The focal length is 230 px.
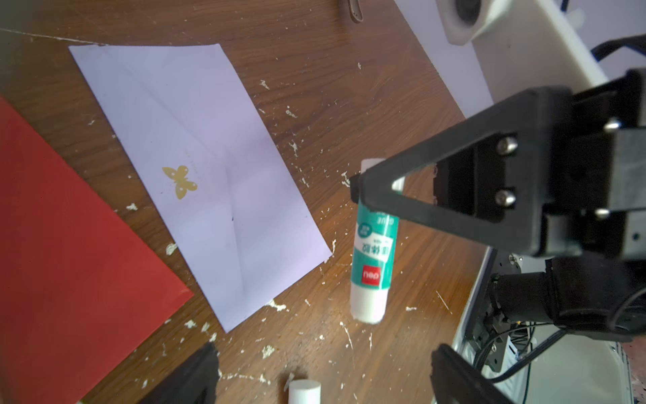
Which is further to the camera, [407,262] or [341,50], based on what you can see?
[341,50]

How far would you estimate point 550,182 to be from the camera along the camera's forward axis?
94 mm

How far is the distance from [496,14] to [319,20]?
262mm

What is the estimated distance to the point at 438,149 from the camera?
4.03 inches

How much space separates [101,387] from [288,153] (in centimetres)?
20.3

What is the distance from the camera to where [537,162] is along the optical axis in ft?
0.30

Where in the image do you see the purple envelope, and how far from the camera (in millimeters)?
(196, 168), 181 millimeters

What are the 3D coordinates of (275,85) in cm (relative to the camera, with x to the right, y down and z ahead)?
(-5.2, -13.2, 24.0)

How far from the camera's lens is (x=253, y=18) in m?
0.25

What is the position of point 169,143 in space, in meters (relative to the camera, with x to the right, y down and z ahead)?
(-0.120, -0.054, 0.175)

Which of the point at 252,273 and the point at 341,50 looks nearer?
the point at 252,273

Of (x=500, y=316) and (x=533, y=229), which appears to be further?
(x=500, y=316)

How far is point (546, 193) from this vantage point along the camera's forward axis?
9.4 cm

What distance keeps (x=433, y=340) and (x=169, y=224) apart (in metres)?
0.29

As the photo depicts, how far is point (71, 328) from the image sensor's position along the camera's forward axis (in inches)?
5.00

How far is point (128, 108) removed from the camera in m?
0.17

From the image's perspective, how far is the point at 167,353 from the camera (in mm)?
146

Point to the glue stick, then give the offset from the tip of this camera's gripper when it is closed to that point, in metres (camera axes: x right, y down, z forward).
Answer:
(371,259), offset (0.025, -0.030, 0.027)
